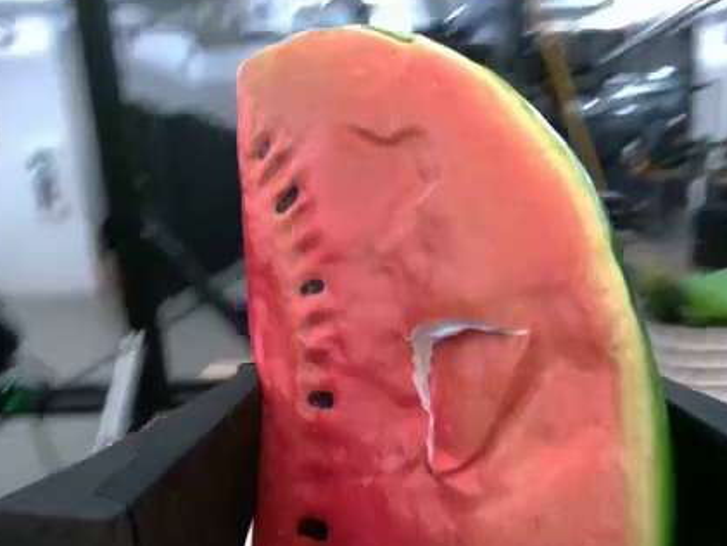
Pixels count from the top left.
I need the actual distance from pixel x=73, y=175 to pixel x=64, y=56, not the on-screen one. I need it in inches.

About 37.9 in.

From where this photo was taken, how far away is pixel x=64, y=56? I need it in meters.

About 4.788 m.

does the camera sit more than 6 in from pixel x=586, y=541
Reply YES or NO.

NO.

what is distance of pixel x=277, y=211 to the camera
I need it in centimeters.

About 9.8 cm.

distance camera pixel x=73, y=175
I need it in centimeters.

About 496.1 cm.

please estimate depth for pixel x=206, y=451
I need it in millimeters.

About 76 mm.

